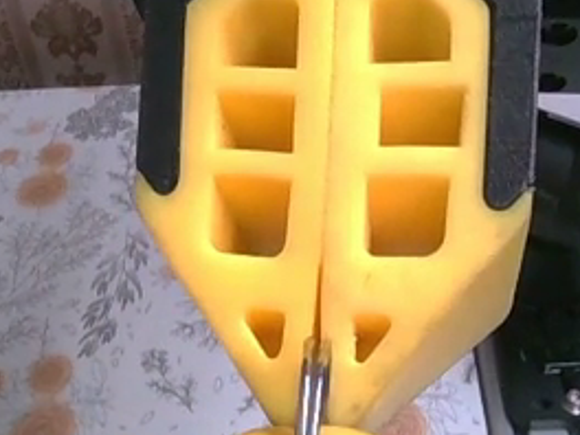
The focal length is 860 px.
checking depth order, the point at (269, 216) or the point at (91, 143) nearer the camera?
The point at (269, 216) is in front.
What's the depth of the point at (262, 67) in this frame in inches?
About 4.8 in from the camera.
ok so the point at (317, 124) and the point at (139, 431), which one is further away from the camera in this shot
The point at (139, 431) is farther.
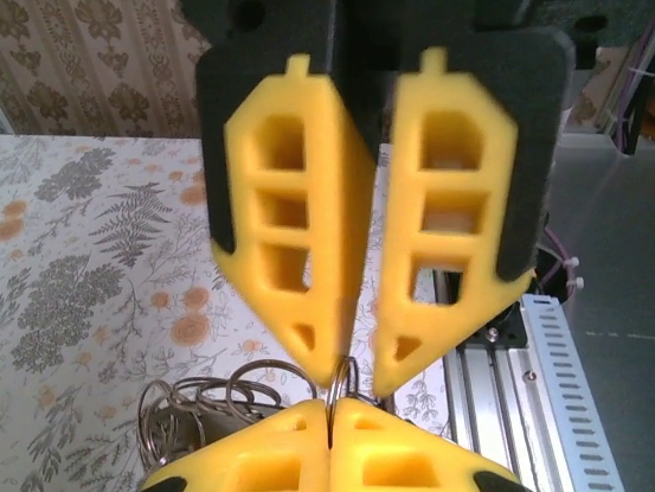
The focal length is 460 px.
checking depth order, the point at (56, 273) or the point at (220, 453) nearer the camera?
The point at (220, 453) is in front.
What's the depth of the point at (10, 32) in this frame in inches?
About 26.9 in from the camera.
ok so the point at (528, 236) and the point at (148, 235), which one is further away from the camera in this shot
The point at (148, 235) is farther.
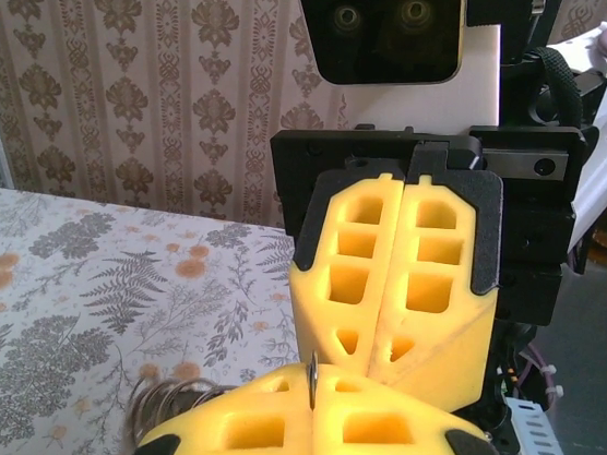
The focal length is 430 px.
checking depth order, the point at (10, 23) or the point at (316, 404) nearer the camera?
The point at (316, 404) is in front.
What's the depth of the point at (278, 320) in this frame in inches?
About 21.0 in from the camera.
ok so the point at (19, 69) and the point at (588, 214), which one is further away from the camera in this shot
The point at (19, 69) is farther.
